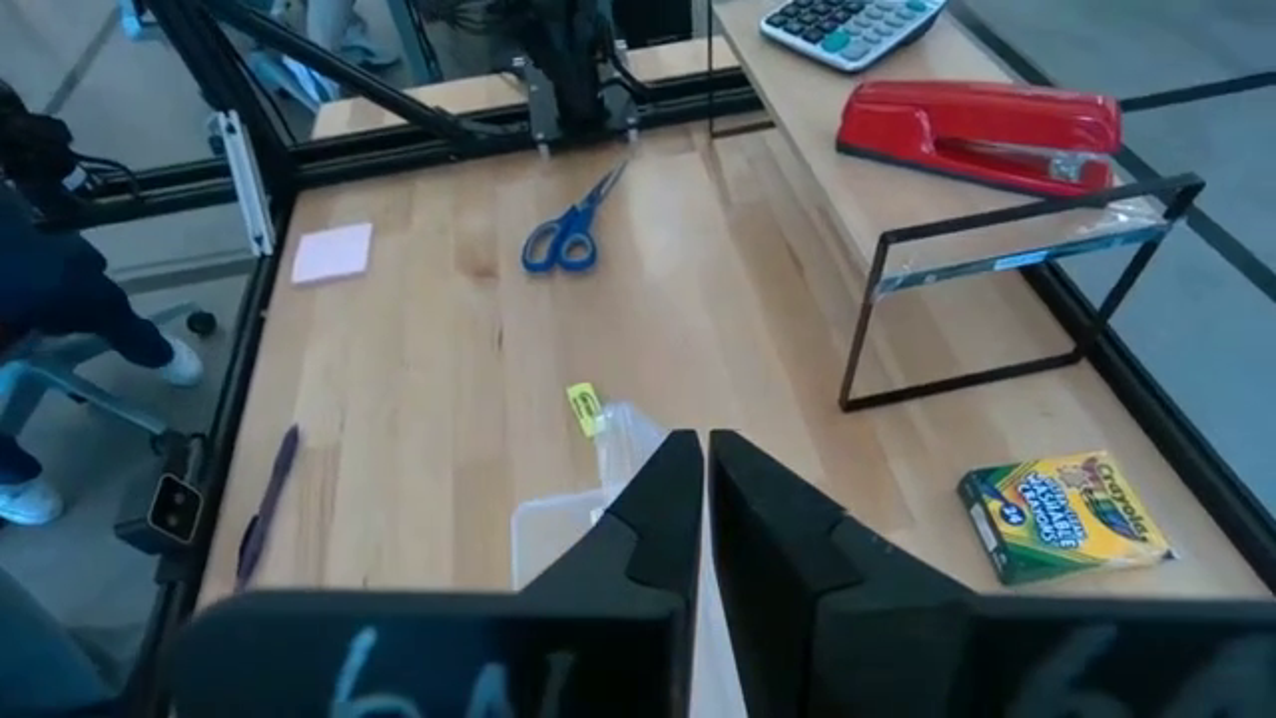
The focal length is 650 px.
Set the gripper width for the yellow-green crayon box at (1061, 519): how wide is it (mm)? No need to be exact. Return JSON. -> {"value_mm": 105}
